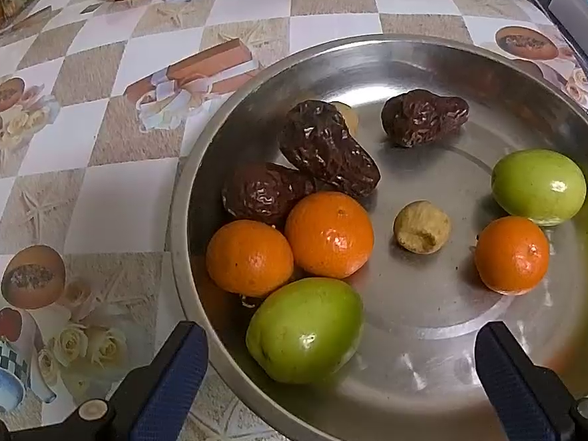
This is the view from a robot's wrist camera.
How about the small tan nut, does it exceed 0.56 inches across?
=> Yes
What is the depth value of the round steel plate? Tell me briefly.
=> 7.0 inches or so.
